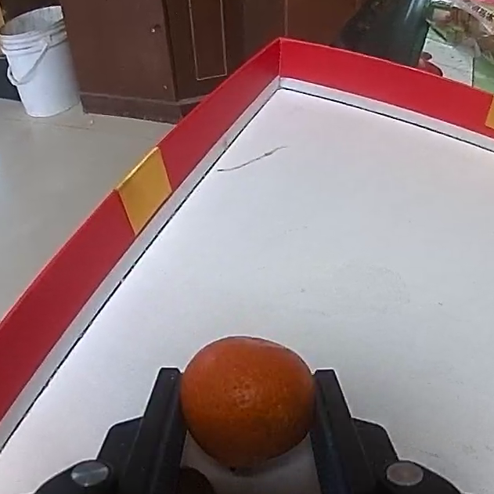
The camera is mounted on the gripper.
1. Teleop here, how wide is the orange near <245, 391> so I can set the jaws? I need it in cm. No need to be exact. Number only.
3
